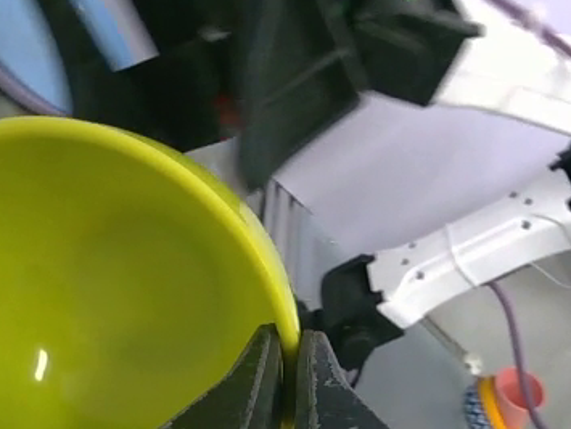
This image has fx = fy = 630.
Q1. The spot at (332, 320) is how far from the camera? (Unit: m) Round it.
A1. 0.59 metres

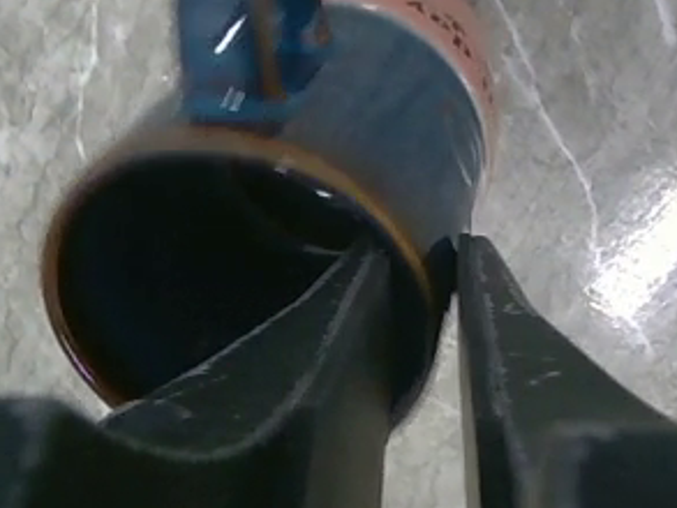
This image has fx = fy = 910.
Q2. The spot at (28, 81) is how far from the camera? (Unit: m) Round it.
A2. 0.30 metres

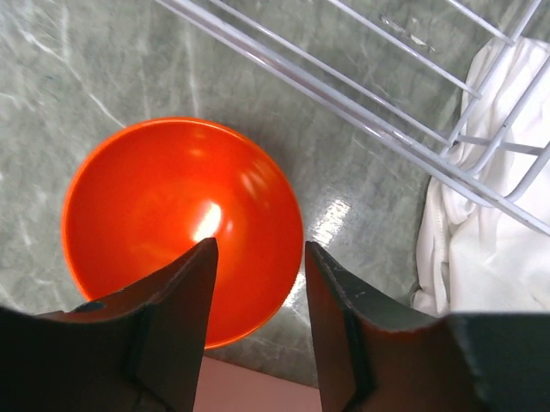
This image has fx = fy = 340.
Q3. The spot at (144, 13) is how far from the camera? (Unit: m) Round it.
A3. 0.19 metres

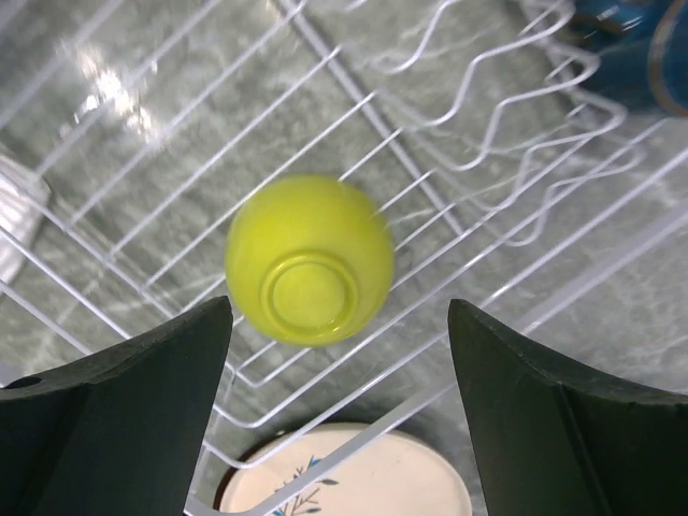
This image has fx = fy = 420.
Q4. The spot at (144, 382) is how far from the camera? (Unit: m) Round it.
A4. 0.09 metres

